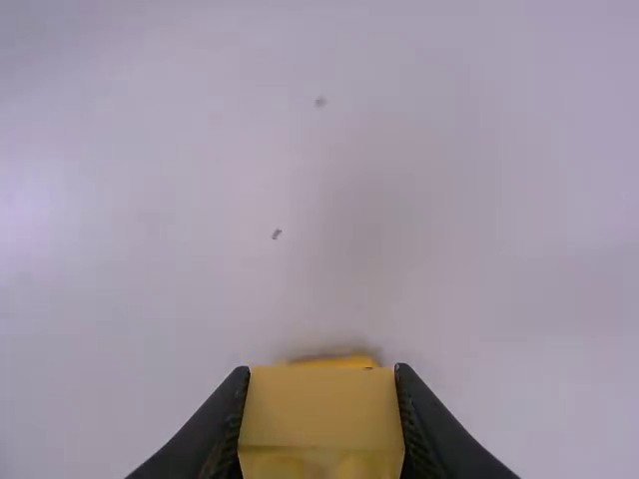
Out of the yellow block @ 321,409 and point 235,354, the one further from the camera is point 235,354.
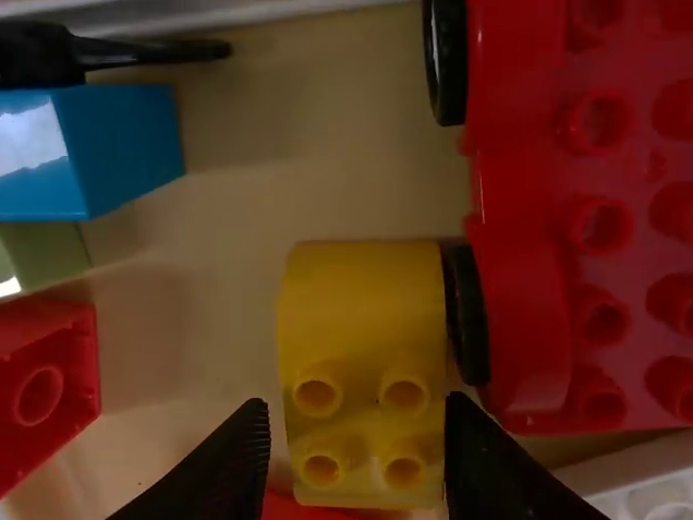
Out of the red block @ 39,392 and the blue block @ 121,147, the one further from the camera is the red block.
